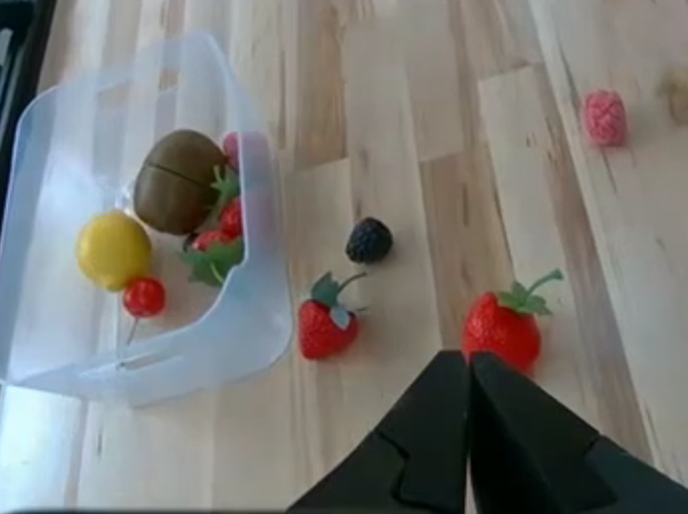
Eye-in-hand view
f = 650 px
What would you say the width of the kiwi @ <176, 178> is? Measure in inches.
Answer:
Approx. 2.0 in
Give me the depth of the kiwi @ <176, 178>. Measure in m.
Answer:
Approx. 0.391 m
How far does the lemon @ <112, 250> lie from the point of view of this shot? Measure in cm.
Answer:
Approx. 37.8 cm
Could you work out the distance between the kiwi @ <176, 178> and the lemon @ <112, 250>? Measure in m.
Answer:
Approx. 0.056 m
